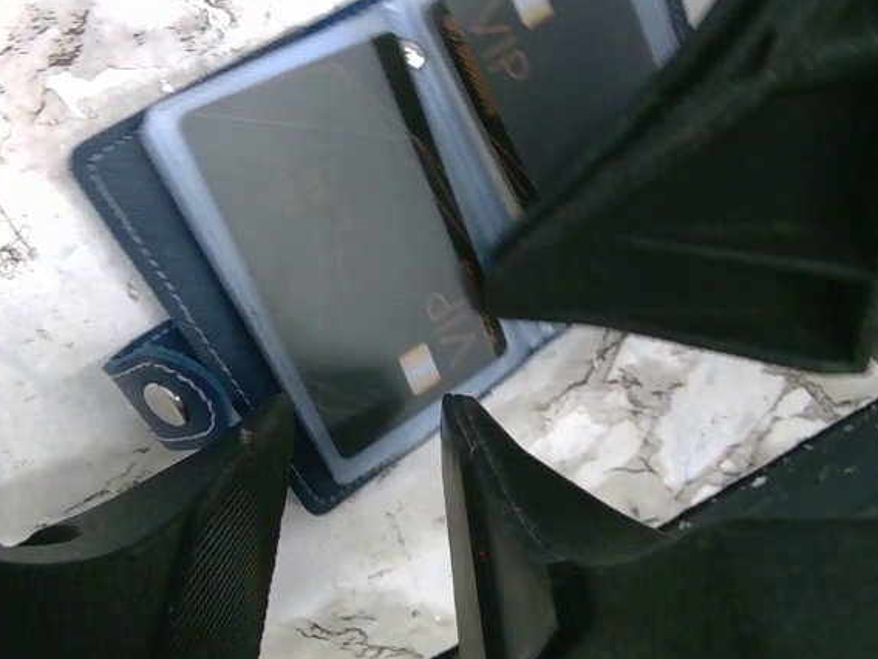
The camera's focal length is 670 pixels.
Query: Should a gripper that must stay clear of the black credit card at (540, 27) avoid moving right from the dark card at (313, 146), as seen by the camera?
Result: Yes.
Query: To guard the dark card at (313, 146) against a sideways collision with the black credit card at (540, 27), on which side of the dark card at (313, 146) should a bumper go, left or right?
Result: Right.
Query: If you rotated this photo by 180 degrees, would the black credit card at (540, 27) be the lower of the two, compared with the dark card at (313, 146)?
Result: Yes.
